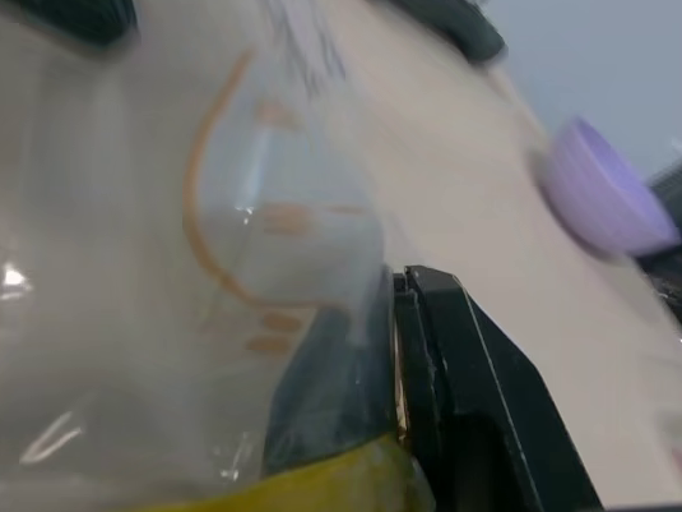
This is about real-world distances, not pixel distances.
Input: How far would I have to move to get from the spot at (120, 496) to the spot at (374, 13) in a straight line?
Output: 39.4 cm.
Input: How far would I have to move to get from the spot at (504, 340) to the spot at (249, 510) in a straight line?
Output: 4.1 cm.
Input: How far would I have to move to get from the spot at (458, 60) to the spot at (17, 367) in a straight line?
Output: 47.7 cm.
